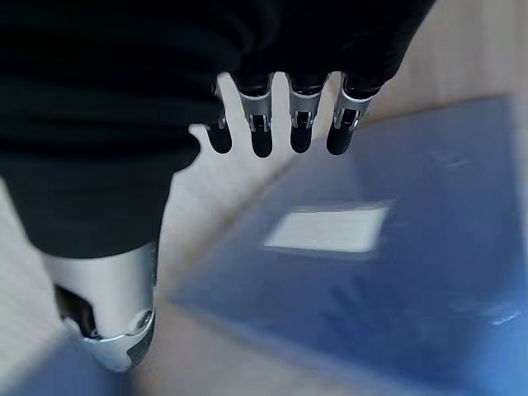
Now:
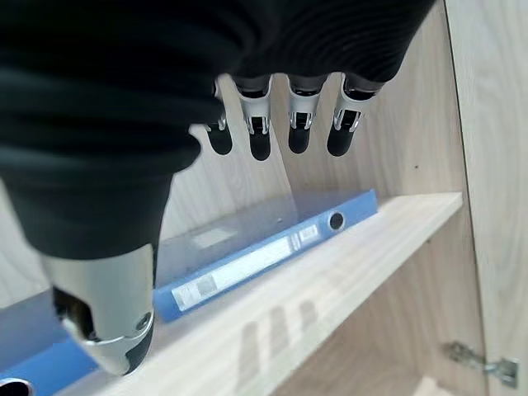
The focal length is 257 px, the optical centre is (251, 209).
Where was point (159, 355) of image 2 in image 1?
out of view
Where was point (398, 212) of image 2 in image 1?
out of view
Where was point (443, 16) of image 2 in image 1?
out of view
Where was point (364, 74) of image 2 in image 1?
on the gripper
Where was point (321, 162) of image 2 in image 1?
[399, 91]
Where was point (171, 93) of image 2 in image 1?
on the gripper
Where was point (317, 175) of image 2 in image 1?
[389, 113]
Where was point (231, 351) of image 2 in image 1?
out of view
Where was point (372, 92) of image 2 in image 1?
on the gripper
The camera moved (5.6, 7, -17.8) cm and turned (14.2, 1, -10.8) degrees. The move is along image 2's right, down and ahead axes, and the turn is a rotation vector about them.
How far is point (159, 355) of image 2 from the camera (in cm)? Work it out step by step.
Same point in image 1: out of view, so can't triangulate
Estimated depth ≈ 23.6 cm
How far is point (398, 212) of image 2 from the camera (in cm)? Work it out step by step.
Same point in image 1: out of view, so can't triangulate
Estimated depth ≈ 38.4 cm
